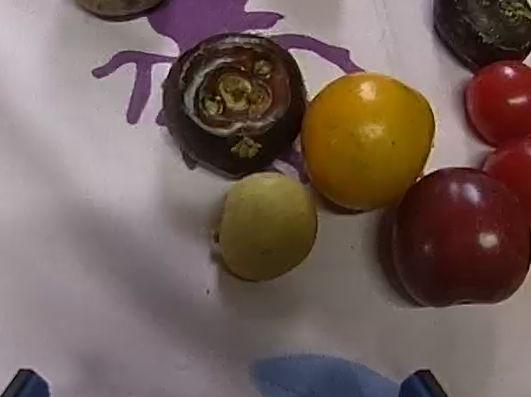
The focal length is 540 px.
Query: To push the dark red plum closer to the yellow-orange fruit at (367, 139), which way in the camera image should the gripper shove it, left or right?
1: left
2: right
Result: 1
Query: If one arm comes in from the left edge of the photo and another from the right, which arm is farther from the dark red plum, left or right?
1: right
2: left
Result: 2
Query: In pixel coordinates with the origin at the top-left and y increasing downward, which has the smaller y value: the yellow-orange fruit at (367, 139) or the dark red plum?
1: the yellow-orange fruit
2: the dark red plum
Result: 1
